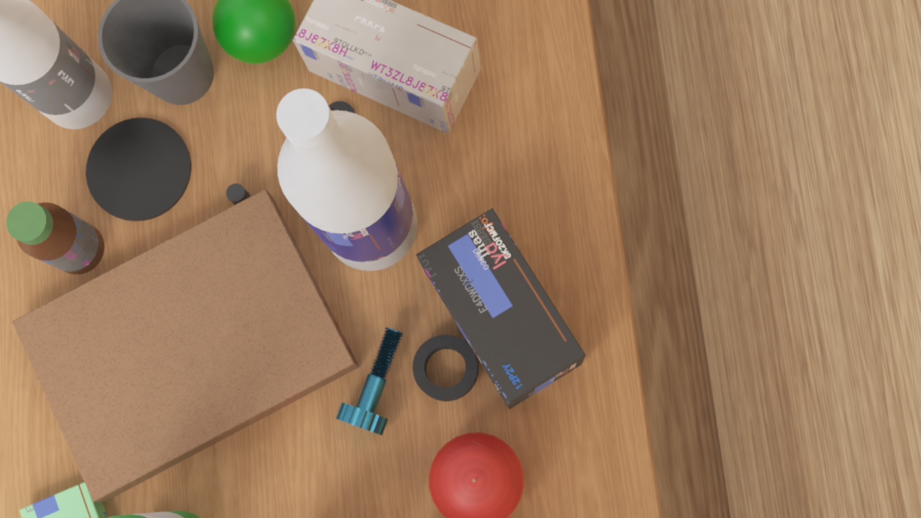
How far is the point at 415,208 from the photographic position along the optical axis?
0.984 metres

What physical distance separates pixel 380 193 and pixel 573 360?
0.197m

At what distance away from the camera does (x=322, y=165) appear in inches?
29.13

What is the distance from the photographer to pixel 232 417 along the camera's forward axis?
931 mm

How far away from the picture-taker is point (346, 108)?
999 millimetres

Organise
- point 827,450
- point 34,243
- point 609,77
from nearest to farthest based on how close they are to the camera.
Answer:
point 34,243, point 827,450, point 609,77

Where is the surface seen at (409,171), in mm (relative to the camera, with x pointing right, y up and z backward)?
(-41, 71, -990)

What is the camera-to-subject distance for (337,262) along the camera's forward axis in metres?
0.979

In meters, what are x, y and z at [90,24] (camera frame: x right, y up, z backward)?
(-0.313, 0.198, -1.028)

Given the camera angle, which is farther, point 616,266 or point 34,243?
point 616,266

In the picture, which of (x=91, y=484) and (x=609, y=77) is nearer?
(x=91, y=484)

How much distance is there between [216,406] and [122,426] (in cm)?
7.4

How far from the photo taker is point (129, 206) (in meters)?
0.993

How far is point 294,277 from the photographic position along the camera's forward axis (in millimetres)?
948

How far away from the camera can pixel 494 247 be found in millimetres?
898

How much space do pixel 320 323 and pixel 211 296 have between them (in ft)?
0.291

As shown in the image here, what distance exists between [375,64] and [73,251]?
0.273m
